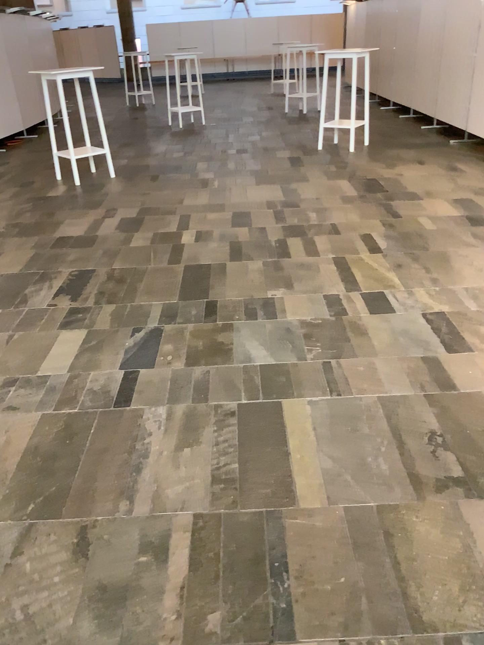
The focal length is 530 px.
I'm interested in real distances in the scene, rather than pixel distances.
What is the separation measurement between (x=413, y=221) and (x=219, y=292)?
1.94 m

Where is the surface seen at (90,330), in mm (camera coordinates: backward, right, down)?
(-3023, -849, 82)

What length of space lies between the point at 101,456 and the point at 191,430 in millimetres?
370

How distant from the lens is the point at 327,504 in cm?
182

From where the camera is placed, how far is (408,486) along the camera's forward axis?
1.88 meters

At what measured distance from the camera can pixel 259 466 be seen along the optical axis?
6.58 feet

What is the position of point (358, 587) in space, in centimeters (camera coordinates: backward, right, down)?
(-155, 34, 79)

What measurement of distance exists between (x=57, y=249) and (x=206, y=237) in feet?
3.89

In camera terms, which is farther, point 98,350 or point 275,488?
point 98,350

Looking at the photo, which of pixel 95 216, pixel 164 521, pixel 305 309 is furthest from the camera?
pixel 95 216

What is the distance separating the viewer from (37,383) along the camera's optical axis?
8.44 feet

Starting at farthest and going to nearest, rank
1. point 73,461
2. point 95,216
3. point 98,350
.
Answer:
point 95,216, point 98,350, point 73,461

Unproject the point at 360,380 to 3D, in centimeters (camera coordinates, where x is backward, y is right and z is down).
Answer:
(-246, 55, 30)

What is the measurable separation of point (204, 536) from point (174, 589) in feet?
0.65

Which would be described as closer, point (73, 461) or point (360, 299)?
point (73, 461)

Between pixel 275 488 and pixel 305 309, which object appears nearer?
pixel 275 488

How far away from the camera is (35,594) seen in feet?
5.18

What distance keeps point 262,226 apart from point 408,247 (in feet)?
3.94

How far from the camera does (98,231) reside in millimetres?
4555

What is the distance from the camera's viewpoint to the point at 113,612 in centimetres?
152

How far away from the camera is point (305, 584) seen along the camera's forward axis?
1.57 m

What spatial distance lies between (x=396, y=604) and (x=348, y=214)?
11.8ft

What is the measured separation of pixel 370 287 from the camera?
11.0ft
